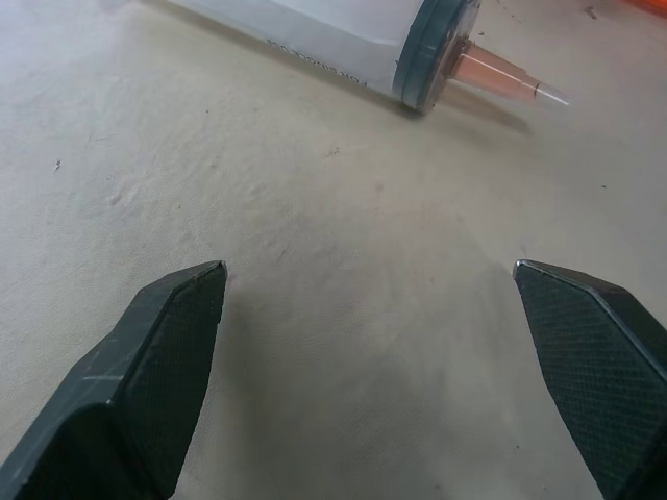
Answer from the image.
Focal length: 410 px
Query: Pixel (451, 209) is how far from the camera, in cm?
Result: 11.7 cm
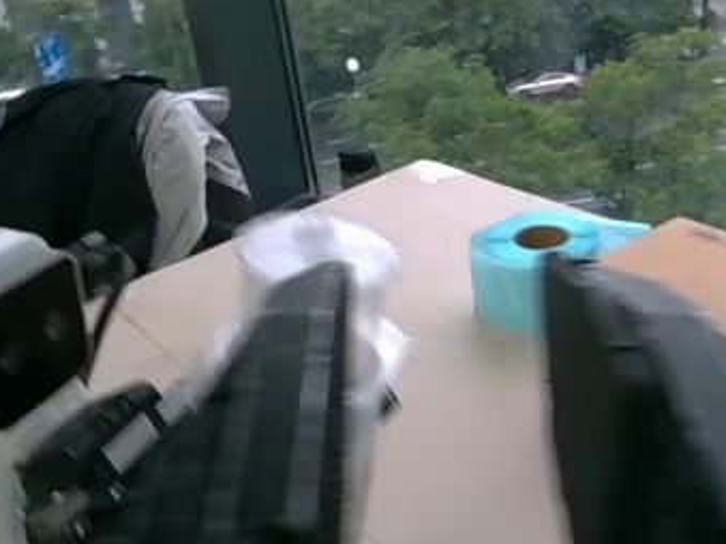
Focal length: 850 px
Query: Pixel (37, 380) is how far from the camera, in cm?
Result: 22.9 cm
